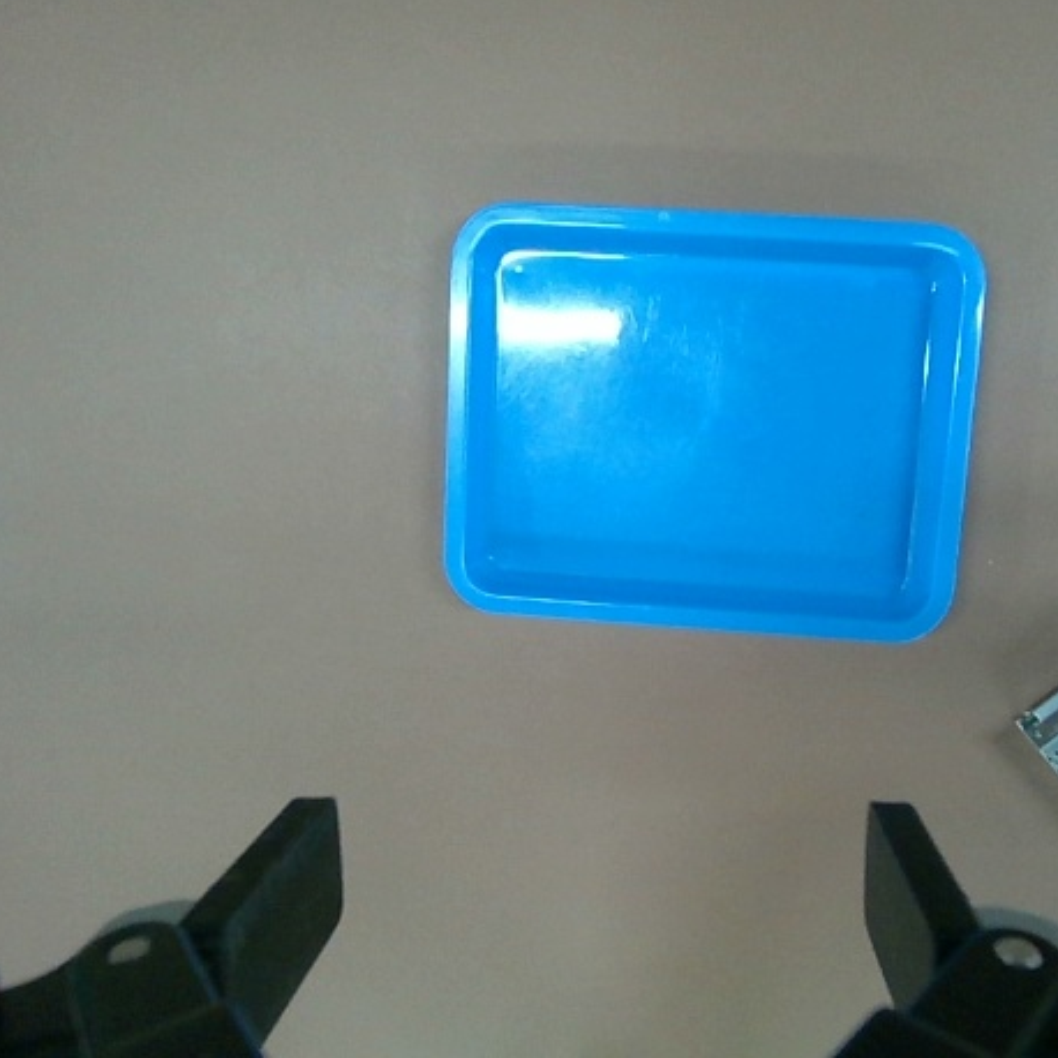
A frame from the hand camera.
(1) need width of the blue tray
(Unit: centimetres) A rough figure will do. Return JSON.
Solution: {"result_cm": 33}
